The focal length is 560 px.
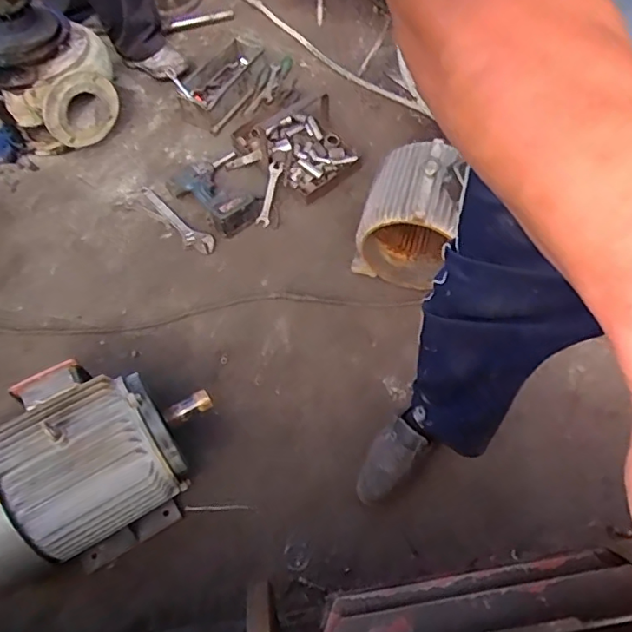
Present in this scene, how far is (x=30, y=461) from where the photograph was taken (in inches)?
33.59

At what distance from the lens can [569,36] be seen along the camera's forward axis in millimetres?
206

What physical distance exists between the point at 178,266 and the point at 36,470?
0.625m

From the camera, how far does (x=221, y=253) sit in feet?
4.465

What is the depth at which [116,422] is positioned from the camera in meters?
0.890

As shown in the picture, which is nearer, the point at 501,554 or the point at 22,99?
the point at 501,554

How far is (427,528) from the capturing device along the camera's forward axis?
1071 mm

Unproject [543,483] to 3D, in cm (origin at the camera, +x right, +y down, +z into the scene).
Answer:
(44.7, 33.1, 110.4)

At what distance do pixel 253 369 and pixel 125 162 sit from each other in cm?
73.6

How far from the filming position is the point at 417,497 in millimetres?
1094

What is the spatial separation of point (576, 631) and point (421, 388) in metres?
0.624

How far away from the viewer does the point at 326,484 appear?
109.5 centimetres

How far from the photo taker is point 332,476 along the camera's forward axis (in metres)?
1.108

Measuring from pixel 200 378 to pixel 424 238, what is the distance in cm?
60.0

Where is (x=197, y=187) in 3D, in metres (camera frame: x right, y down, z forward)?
(-0.300, -0.327, 1.422)

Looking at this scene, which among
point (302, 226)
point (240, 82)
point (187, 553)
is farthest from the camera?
point (240, 82)

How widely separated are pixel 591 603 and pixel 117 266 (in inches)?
48.77

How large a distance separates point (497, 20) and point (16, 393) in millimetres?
1007

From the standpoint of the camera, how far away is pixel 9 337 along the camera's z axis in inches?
50.16

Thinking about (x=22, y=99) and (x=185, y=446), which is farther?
(x=22, y=99)

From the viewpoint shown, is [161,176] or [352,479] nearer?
[352,479]

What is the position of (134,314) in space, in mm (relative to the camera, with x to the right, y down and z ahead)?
(-419, -3, 1298)

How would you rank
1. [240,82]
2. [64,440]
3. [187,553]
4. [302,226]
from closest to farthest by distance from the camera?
[64,440]
[187,553]
[302,226]
[240,82]
